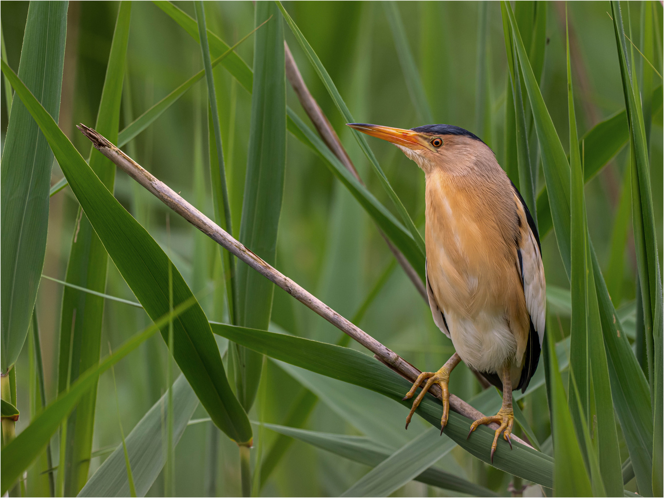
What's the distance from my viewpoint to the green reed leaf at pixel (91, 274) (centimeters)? Around 51.0 centimetres.
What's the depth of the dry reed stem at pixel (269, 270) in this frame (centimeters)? Around 44.2 centimetres.
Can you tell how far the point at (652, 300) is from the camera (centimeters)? Around 43.2 centimetres.
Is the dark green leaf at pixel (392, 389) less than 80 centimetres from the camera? Yes.
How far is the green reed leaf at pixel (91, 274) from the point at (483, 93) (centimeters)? Around 37.9 centimetres.
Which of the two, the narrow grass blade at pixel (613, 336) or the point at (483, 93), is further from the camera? The point at (483, 93).
